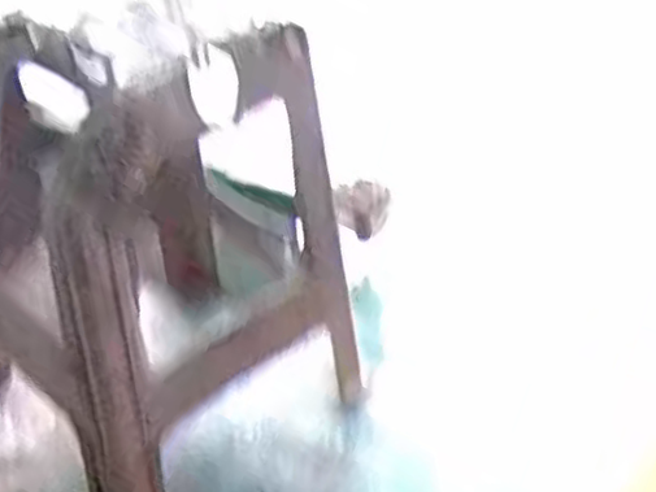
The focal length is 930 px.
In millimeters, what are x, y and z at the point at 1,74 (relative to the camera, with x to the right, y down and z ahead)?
(-429, -226, 1235)

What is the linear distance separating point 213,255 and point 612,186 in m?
0.771

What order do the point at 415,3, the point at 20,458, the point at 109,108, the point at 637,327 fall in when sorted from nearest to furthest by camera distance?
the point at 109,108, the point at 20,458, the point at 637,327, the point at 415,3

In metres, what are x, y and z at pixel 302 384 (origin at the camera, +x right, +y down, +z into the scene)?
(-0.039, 0.211, 1.407)

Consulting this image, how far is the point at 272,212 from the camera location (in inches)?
66.27

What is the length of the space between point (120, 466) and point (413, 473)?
0.421 metres

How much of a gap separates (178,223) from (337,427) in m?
0.478

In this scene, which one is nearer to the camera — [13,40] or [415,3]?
[13,40]

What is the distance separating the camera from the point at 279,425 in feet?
4.575

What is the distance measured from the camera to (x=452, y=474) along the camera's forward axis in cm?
134.8

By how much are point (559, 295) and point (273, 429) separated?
2.084ft

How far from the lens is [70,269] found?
3.663 feet

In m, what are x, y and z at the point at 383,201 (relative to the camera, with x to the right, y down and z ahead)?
(0.107, -0.084, 1.787)

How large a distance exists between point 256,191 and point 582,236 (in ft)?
2.032

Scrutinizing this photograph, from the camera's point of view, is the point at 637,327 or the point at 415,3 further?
the point at 415,3

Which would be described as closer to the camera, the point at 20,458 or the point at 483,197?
the point at 20,458

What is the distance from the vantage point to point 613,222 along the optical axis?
1757 mm

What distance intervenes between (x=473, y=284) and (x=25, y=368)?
827 millimetres

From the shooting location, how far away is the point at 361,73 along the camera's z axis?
1803 millimetres

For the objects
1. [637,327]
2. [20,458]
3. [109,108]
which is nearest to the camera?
[109,108]

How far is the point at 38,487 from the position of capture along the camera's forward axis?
1.390 metres

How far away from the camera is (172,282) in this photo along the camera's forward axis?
1.752 meters

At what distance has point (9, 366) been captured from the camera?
4.980ft
